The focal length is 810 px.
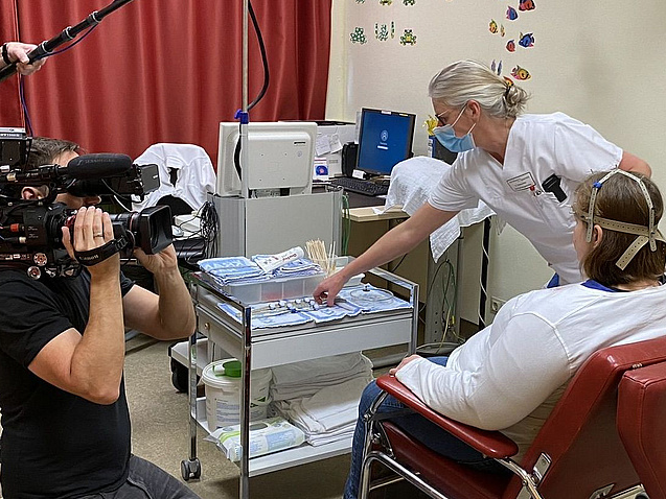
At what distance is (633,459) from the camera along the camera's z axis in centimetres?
132

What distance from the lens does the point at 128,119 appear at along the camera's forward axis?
3.96 metres

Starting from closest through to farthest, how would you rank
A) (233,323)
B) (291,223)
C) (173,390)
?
(233,323) → (291,223) → (173,390)

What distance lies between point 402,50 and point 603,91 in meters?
1.30

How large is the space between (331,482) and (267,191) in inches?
37.4

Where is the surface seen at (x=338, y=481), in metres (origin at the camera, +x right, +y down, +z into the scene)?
(0.02, 0.72, 2.51)

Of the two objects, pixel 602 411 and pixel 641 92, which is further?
pixel 641 92

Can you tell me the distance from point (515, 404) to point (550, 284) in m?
0.84

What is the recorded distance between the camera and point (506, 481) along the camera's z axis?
1626 mm

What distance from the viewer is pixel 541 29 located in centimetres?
320

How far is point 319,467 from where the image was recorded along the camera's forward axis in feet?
8.52

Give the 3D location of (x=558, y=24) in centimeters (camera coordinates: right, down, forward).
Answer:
(88, -88, 312)

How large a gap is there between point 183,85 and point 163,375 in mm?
1536

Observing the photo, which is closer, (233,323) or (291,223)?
(233,323)

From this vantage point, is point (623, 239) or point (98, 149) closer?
point (623, 239)

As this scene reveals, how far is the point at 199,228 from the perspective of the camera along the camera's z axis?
3581 mm

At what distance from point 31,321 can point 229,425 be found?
1008 mm

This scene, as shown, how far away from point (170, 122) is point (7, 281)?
2.72 m

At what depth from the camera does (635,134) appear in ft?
9.44

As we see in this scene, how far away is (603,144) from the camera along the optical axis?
6.90ft

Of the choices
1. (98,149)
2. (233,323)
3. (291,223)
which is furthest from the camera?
(98,149)

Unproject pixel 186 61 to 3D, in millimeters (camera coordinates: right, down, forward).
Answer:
(-726, -937, 4046)

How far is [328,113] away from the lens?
4595 millimetres
